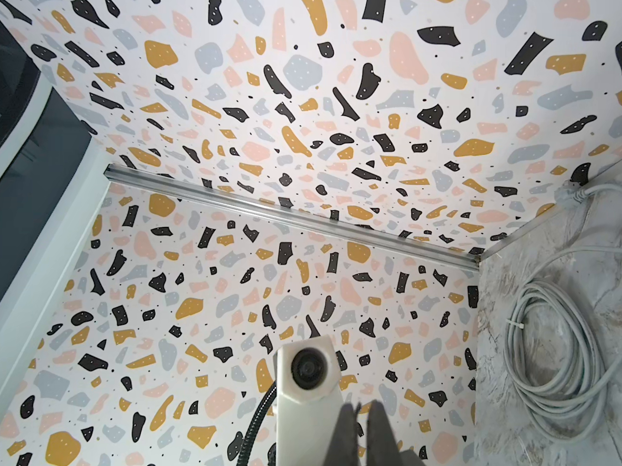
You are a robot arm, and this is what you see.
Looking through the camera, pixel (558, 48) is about 32 centimetres away.
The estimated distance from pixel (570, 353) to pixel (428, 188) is 34 centimetres.
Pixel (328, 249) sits 83 centimetres from the camera.
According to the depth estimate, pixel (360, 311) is 78 centimetres from the camera.
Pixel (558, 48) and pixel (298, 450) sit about 44 centimetres from each other.
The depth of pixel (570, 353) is 38 centimetres.
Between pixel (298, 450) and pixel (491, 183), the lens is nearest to pixel (298, 450).
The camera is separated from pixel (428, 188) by 60 centimetres.
